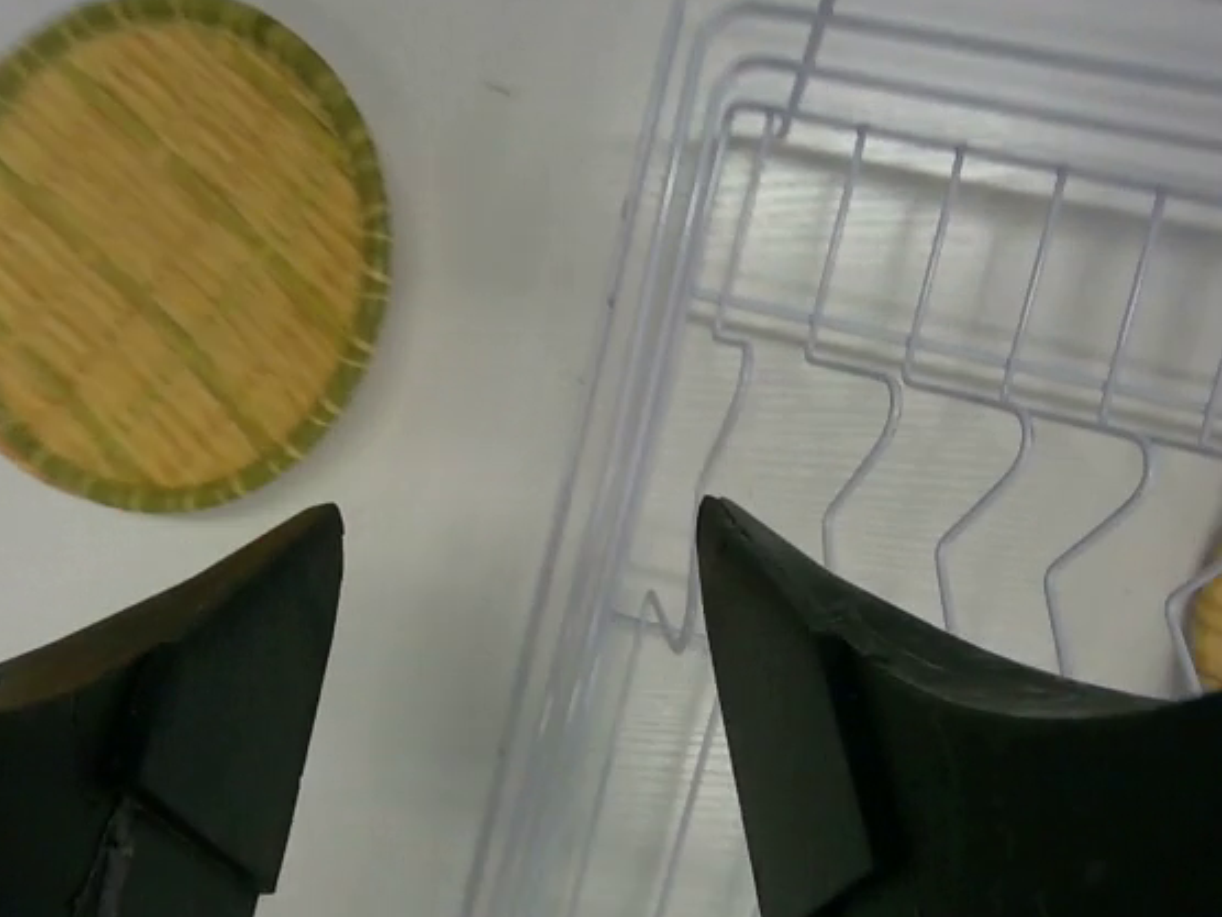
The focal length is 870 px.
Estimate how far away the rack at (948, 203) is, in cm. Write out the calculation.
True span ≈ 21.0 cm
Edges: (587, 393), (1204, 534)
Apparent span = √((1204 - 587)² + (534 - 393)²) = 633 px
Distance = focal length × true span / apparent span = 870 × 21.0 / 633 = 28.9 cm
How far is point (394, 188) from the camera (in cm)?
31.7
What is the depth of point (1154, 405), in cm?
28.4
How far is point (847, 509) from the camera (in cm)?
29.8
